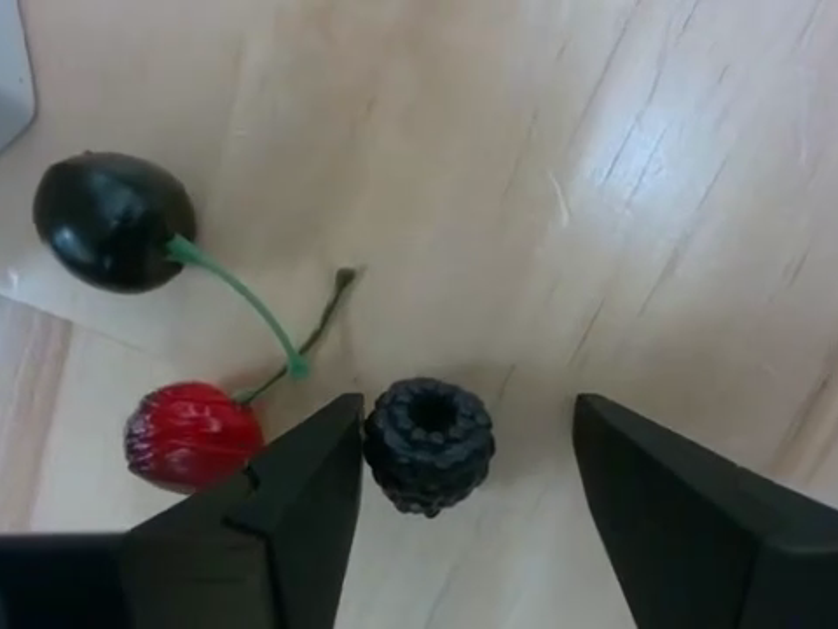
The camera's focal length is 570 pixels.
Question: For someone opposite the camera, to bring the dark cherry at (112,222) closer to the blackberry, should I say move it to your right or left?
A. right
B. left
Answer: B

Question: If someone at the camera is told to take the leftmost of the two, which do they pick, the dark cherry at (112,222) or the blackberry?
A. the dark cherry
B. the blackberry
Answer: A

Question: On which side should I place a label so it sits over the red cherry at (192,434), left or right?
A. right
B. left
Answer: B

